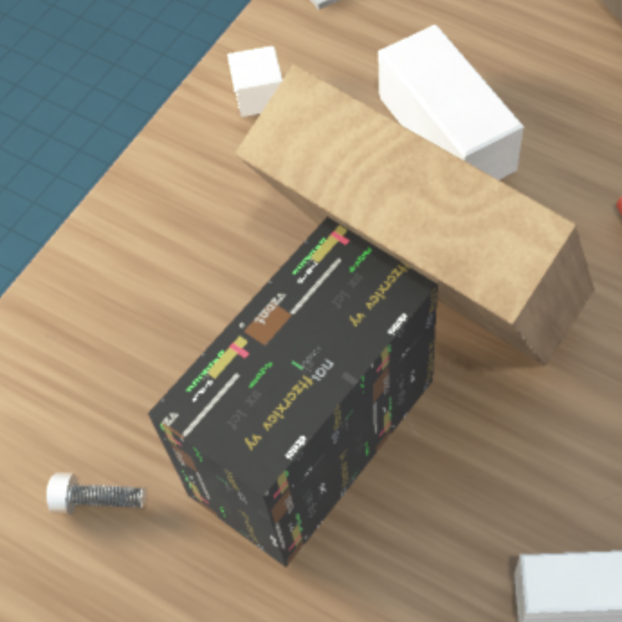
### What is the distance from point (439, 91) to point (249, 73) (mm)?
about 88 mm

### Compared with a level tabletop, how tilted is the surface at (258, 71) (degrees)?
about 0°

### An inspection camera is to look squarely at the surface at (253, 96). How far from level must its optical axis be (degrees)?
about 0°

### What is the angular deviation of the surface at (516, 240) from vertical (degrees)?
about 67°

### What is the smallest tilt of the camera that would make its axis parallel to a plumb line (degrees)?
about 30°

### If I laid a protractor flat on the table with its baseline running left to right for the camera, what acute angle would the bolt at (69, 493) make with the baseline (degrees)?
about 5°

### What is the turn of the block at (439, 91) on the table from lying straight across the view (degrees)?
about 60°

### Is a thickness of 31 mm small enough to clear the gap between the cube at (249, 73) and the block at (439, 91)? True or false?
true

